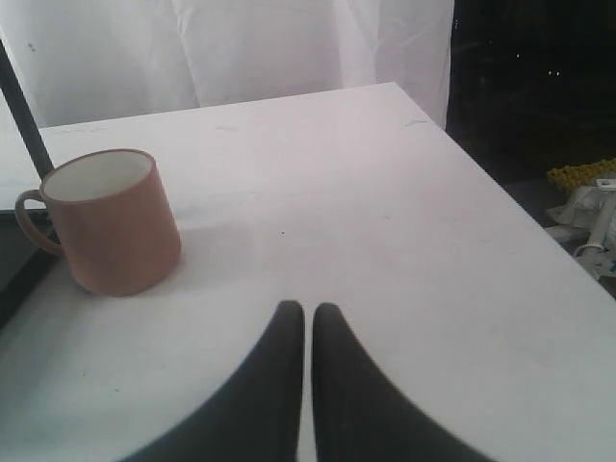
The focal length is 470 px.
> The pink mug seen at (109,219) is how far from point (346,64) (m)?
Close to 0.540 m.
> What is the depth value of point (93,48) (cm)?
I'd say 72.0 cm.
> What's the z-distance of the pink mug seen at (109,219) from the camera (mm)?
358 mm, roughly.
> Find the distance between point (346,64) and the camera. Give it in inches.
It's 31.0 in away.
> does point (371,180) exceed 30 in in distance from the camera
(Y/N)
N
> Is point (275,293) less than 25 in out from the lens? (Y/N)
Y
